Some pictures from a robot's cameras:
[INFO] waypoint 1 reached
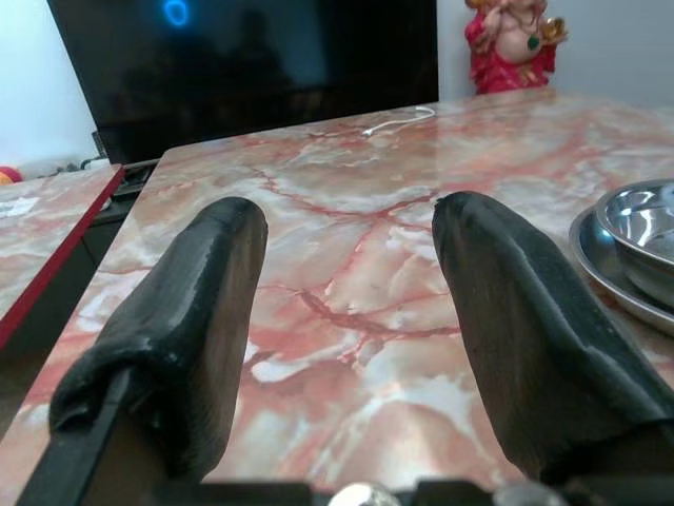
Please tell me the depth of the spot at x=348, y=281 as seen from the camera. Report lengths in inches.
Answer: 14.1 in
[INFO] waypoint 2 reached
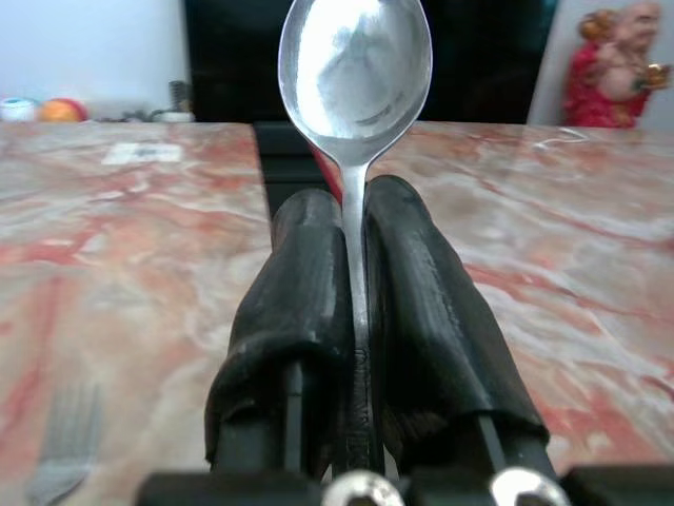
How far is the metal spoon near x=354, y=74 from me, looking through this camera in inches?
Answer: 4.5 in
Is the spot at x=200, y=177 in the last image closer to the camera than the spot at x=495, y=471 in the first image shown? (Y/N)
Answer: N
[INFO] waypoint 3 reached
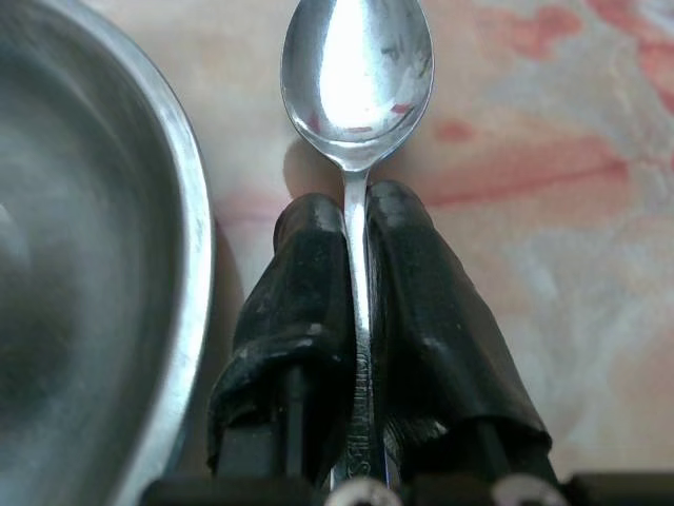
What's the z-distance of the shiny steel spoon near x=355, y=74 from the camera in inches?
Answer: 4.4 in
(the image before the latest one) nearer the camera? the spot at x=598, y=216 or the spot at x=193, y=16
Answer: the spot at x=598, y=216
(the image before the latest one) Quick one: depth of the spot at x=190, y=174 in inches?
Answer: 22.2 in
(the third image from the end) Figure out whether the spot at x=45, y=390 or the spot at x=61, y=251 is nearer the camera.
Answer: the spot at x=45, y=390
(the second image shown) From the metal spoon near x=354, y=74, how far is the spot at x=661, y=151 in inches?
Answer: 37.4 in
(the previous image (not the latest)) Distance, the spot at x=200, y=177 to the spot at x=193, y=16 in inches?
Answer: 29.1 in
